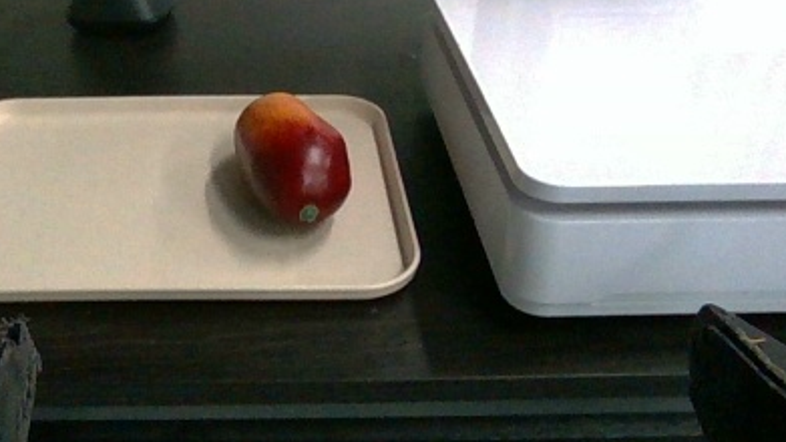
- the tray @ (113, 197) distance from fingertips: 16.7 inches
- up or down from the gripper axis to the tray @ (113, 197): down
